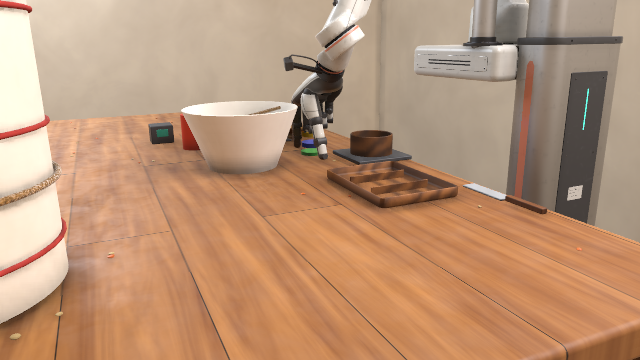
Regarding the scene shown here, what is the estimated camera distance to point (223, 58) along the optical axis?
3059 mm

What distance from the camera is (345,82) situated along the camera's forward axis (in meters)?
3.434

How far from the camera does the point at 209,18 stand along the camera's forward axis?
9.744ft

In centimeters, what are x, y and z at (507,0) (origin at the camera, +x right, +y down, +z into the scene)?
(47.3, -45.3, 125.8)

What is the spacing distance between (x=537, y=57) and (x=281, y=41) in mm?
2300

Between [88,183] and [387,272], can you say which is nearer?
[387,272]

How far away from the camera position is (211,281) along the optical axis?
58.0 centimetres

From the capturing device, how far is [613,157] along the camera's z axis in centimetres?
198.8

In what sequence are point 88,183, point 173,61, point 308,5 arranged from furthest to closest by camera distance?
point 308,5 > point 173,61 > point 88,183

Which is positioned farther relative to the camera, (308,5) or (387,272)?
(308,5)

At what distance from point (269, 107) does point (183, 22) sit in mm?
1999

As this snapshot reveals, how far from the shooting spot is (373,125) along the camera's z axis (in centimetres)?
360.8

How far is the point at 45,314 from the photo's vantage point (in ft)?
1.684

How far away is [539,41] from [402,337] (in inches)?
33.51

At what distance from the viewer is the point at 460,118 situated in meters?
2.802

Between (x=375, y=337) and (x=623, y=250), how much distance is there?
0.394 m

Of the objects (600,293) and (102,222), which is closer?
(600,293)

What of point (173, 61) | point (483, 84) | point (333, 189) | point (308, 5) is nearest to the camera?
point (333, 189)

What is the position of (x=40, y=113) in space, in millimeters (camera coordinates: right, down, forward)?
(-303, -72, 541)

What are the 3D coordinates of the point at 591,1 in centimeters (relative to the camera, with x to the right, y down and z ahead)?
(58.5, -38.5, 107.5)

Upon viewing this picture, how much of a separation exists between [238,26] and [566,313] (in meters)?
2.864

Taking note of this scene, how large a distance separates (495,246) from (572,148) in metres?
0.599

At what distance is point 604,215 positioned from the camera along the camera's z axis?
6.742 ft
